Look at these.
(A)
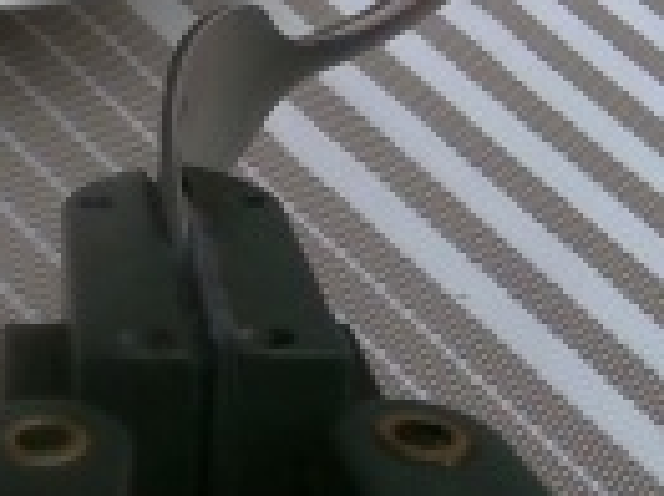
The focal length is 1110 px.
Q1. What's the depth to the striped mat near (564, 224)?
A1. about 27.6 cm

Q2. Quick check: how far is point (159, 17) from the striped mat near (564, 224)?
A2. about 10.6 cm

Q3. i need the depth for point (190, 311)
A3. about 9.0 cm

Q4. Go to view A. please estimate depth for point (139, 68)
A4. about 25.1 cm

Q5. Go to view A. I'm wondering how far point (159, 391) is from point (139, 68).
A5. about 18.0 cm

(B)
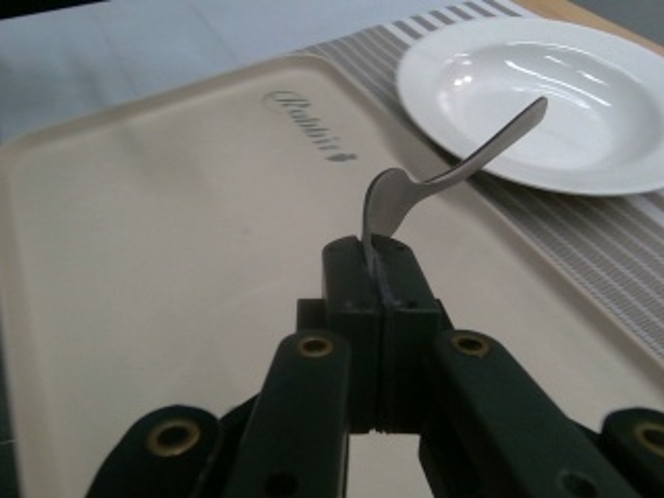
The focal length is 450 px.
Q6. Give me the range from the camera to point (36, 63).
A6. about 39.0 cm

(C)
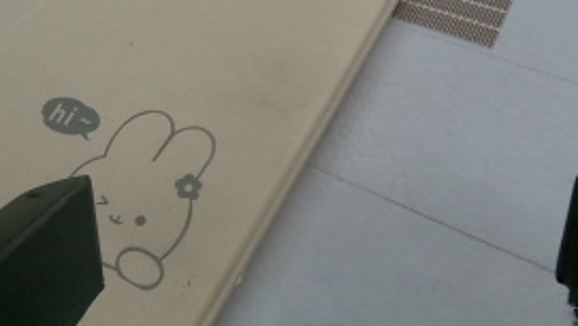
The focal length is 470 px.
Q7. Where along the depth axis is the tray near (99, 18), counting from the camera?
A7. about 24.9 cm

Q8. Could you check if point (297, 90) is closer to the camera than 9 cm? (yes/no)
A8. no

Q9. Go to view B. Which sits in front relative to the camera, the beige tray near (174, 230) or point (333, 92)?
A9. the beige tray near (174, 230)

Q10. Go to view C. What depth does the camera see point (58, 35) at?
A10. about 24.5 cm

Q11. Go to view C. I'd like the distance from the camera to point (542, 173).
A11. about 19.2 cm

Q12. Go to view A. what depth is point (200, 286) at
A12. about 9.1 cm

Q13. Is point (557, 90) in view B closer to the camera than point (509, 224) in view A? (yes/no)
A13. no

